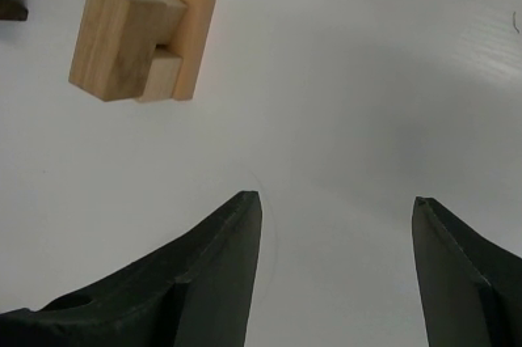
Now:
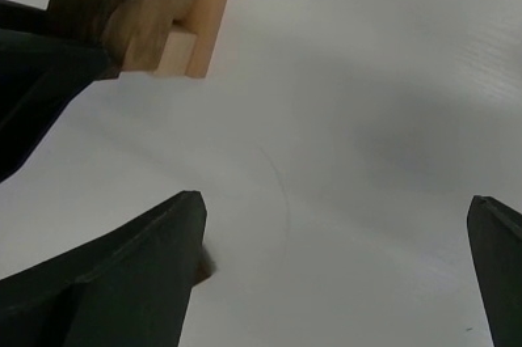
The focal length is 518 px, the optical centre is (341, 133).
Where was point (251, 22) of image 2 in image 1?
[237, 41]
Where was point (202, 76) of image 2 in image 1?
[189, 98]
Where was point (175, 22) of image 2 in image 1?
[158, 47]
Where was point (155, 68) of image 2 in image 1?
[140, 95]
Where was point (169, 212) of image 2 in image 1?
on the gripper
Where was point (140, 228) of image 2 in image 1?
on the gripper
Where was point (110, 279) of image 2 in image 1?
on the gripper
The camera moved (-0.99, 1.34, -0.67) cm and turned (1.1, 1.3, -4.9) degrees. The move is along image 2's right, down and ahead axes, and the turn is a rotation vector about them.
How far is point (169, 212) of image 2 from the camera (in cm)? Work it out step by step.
Same point in image 1: it moves with the camera, so can't triangulate
Estimated depth: about 12.3 cm
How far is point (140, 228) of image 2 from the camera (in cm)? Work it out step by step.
Same point in image 1: it moves with the camera, so can't triangulate
Estimated depth: about 11.2 cm
